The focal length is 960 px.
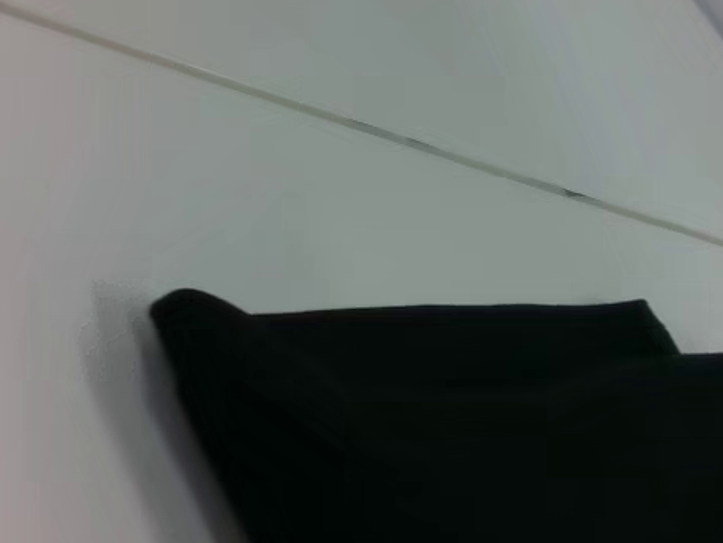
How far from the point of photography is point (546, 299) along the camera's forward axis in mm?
377

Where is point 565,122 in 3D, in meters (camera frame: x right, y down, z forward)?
(0.107, -0.078, 0.508)

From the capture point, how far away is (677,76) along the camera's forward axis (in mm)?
708

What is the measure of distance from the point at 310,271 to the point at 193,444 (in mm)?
82

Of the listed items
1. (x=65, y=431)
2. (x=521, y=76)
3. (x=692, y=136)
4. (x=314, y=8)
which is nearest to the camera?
(x=65, y=431)

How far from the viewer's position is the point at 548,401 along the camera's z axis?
0.29m

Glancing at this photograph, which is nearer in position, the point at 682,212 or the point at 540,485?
the point at 540,485

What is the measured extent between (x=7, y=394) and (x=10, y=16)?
0.13 m

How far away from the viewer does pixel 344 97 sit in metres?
0.37

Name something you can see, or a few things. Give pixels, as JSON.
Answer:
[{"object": "shirt", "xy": [513, 491]}]

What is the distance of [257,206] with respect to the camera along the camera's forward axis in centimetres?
29.2

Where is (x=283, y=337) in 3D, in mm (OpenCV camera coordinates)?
(-21, 18, 257)

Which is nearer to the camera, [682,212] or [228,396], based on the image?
[228,396]

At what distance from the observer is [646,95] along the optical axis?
2.068 feet

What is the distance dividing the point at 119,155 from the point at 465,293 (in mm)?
134

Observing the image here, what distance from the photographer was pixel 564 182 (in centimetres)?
45.7

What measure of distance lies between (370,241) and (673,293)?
0.20 m

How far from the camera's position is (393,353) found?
0.28 m
